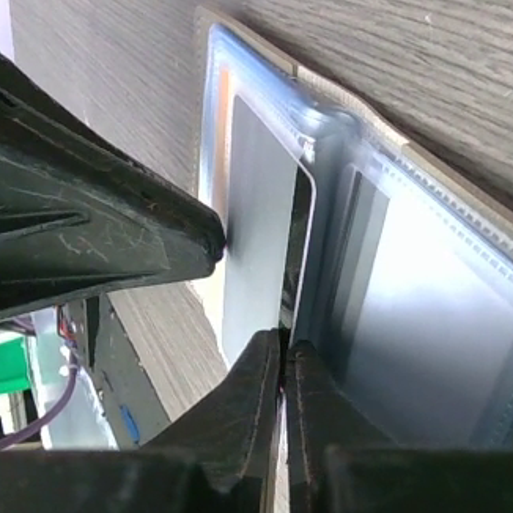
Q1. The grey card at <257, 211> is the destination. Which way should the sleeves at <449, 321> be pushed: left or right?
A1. left

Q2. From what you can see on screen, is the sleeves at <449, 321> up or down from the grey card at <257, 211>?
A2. down

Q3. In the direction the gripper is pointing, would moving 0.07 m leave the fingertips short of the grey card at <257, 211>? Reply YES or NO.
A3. NO

